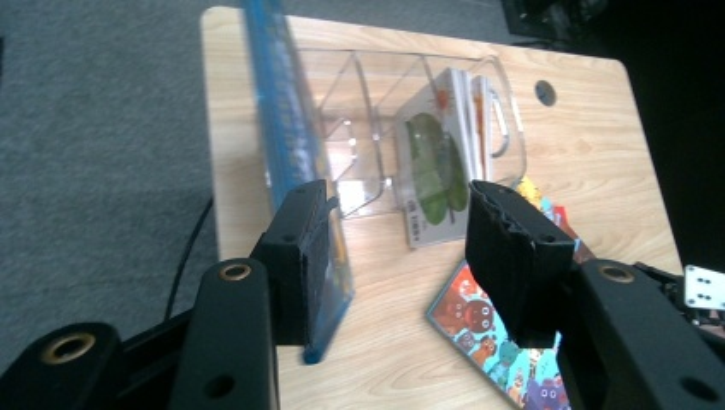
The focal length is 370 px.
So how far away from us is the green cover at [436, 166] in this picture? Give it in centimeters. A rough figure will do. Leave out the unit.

40

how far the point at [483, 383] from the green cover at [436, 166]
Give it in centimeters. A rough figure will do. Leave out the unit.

29

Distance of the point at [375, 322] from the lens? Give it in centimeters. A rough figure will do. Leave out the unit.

44

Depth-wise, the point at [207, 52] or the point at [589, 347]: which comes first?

point at [589, 347]

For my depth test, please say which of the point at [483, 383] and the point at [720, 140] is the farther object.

point at [720, 140]

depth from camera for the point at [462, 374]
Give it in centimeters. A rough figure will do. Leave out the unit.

47

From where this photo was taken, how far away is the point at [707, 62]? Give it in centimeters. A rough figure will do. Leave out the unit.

120

